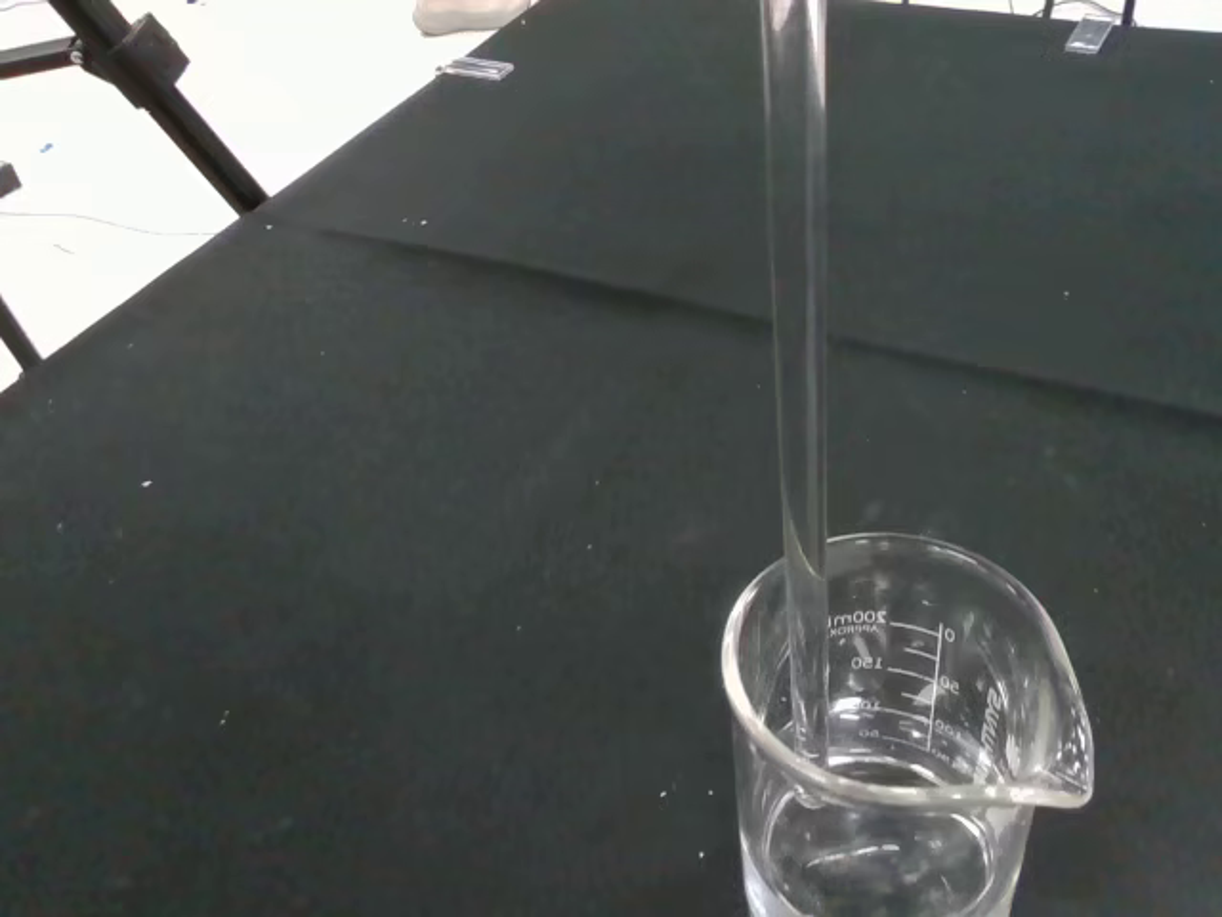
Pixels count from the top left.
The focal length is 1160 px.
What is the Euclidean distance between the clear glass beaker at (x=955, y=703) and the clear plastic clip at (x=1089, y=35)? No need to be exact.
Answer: about 51 cm
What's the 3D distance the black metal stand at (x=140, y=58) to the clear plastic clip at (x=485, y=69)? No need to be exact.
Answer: about 21 cm
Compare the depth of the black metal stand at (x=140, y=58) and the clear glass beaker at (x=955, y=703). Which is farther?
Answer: the black metal stand
